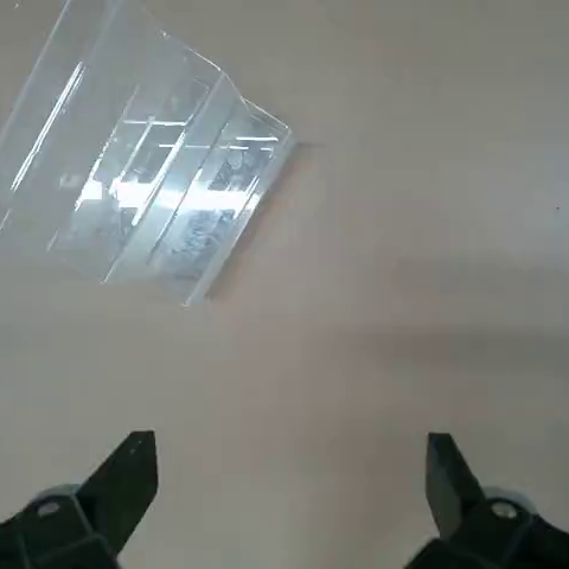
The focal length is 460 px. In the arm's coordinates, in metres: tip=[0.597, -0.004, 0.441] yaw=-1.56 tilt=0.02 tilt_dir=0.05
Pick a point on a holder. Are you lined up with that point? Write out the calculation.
Holder: at (126, 206)
Going straight down, the gripper lands at: (318, 294)
Offset right in the picture ≈ -0.190 m
Offset up in the picture ≈ 0.104 m
Picture right, in the arm's axes = (cos(yaw), sin(yaw)) = (cos(-1.56), sin(-1.56)) = (0.011, -1.000)
Picture up, in the arm's axes = (-sin(yaw), cos(yaw)) = (1.000, 0.011)
Move = offset right · picture right + offset up · picture up = -0.190 · (0.011, -1.000) + 0.104 · (1.000, 0.011) = (0.102, 0.191) m
Goal = tip + move = (0.597, -0.004) + (0.102, 0.191) = (0.699, 0.187) m
Length of the move = √(0.102² + 0.191²) = 0.217 m
Lined up (within 0.02 m)? 0.217 ≥ 0.02, so no
